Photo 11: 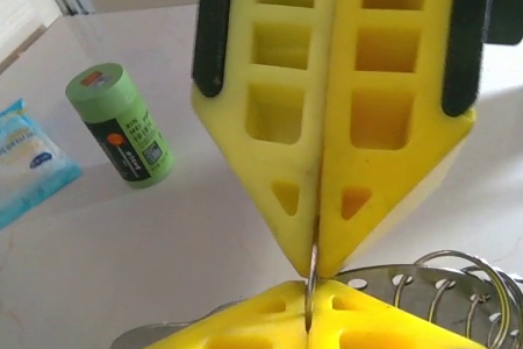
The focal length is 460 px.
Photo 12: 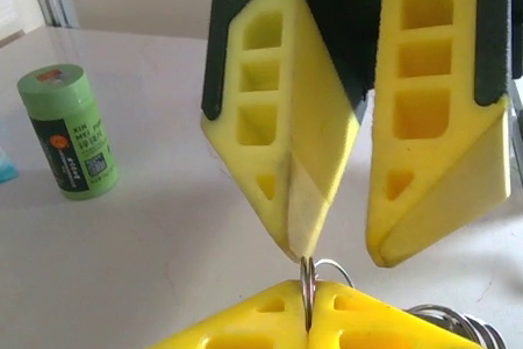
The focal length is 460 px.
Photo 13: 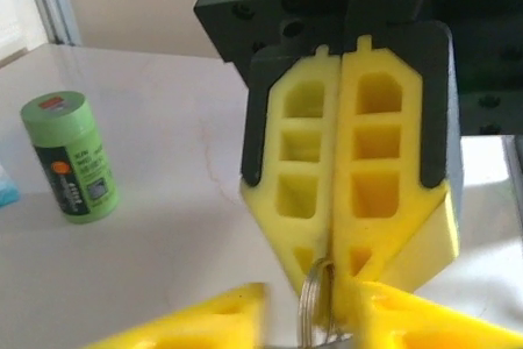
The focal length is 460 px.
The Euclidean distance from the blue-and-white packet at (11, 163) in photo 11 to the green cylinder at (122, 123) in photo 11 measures 18.0 centimeters.
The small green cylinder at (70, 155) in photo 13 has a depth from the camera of 36.0 centimeters.
